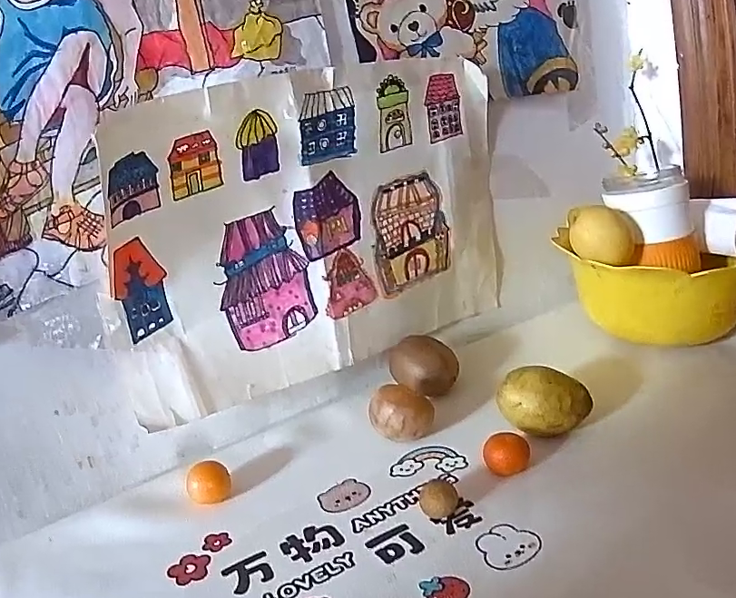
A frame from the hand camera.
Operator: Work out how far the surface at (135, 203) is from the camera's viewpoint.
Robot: Measured from the camera, the surface at (135, 203) is 0.491 meters away.
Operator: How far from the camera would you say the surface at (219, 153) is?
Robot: The camera is separated from the surface at (219, 153) by 0.512 meters.
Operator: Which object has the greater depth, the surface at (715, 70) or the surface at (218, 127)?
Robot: Between the surface at (715, 70) and the surface at (218, 127), the object deeper in the scene is the surface at (715, 70).
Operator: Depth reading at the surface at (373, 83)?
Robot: The depth of the surface at (373, 83) is 0.565 meters.
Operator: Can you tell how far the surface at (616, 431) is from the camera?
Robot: In camera coordinates, the surface at (616, 431) has a depth of 0.500 meters.
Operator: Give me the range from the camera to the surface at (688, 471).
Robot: By my estimate, the surface at (688, 471) is 0.440 meters from the camera.
